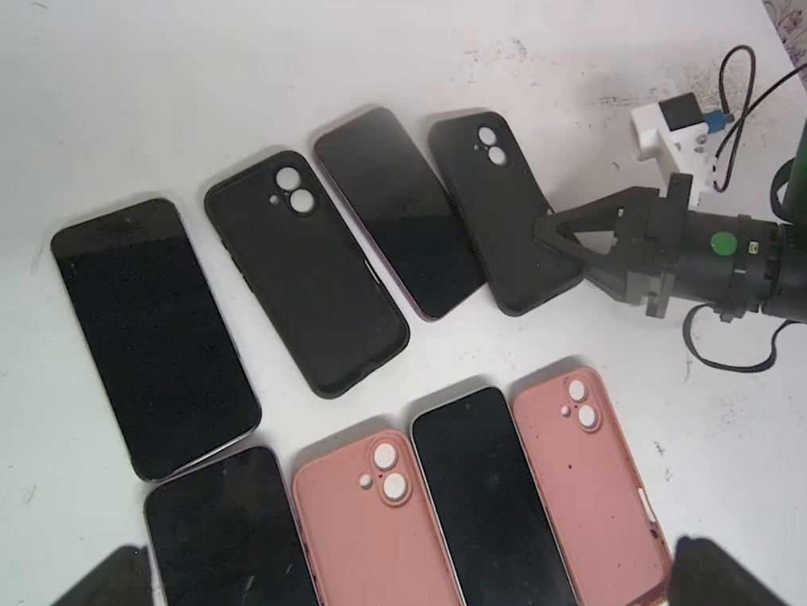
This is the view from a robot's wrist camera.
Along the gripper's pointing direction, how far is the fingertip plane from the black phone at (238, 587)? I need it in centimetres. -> The forward distance from the fingertips along the tool axis to the black phone at (238, 587) is 12.1 cm.
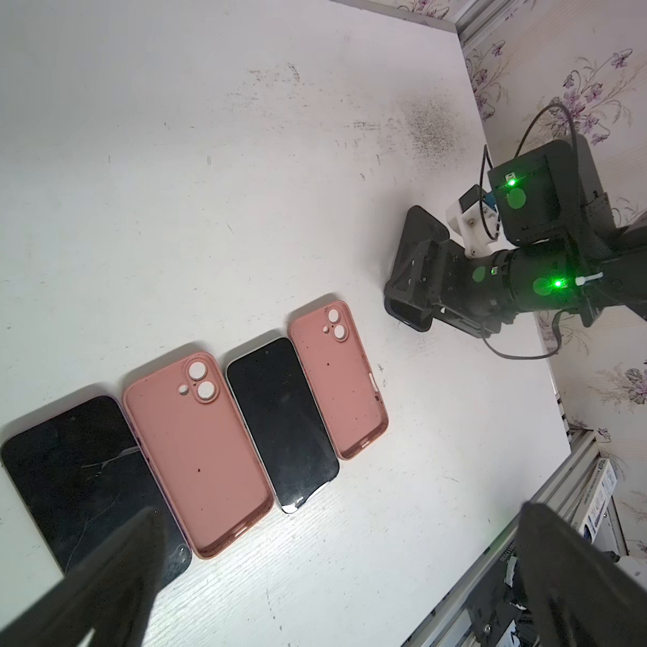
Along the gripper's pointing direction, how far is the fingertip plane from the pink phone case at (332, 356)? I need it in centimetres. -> The forward distance from the fingertips along the tool axis to the pink phone case at (332, 356) is 27.3 cm.
